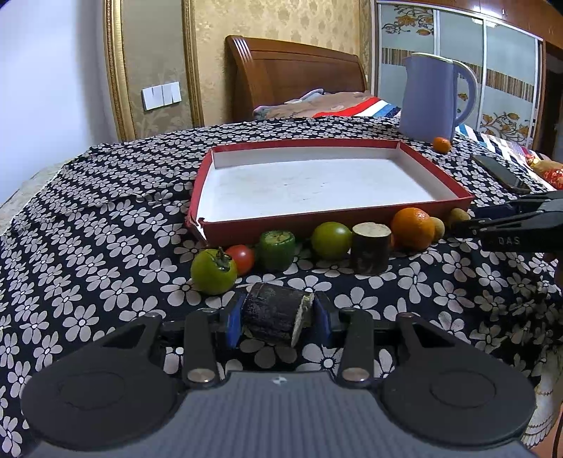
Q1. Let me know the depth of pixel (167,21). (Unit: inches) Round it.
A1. 29 in

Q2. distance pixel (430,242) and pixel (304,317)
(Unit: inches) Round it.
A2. 6 in

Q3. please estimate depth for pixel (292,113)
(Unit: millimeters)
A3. 1130 mm

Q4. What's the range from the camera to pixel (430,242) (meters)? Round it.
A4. 0.22 m

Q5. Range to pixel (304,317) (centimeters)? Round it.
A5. 14 cm

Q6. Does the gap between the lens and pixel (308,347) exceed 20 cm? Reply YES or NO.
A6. NO

